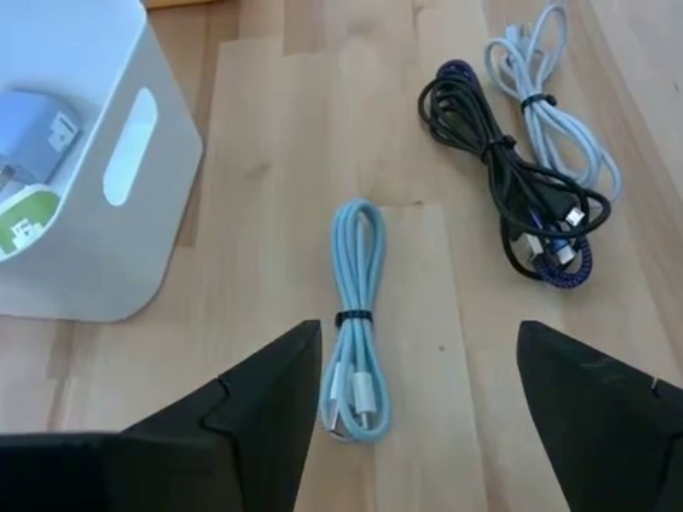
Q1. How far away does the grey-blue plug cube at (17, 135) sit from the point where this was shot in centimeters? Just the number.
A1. 26.0

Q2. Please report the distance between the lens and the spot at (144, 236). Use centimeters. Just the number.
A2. 22.4

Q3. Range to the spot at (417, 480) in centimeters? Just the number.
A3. 18.6

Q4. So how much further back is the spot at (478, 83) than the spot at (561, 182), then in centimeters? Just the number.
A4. 5.3

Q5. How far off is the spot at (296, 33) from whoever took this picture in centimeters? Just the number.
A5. 31.6

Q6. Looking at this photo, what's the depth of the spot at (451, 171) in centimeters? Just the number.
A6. 25.1

